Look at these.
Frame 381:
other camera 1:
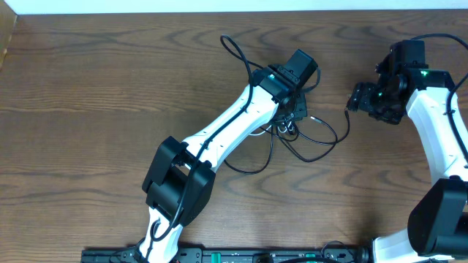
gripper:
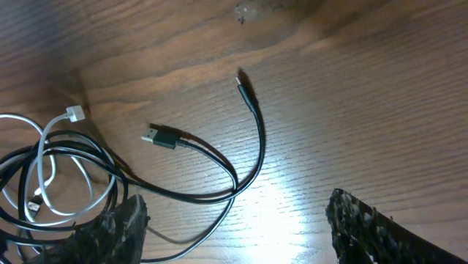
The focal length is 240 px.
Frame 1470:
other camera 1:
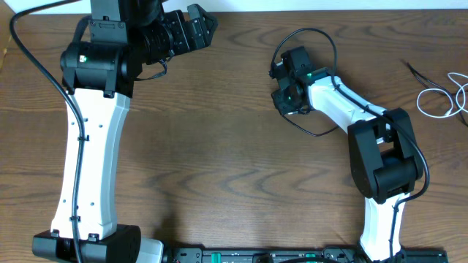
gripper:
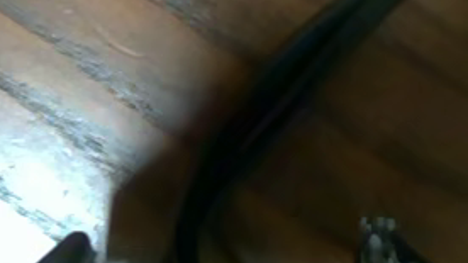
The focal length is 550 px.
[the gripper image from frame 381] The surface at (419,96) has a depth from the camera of 18.0 centimetres.
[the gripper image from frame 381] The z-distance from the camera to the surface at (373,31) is 17.6 centimetres.
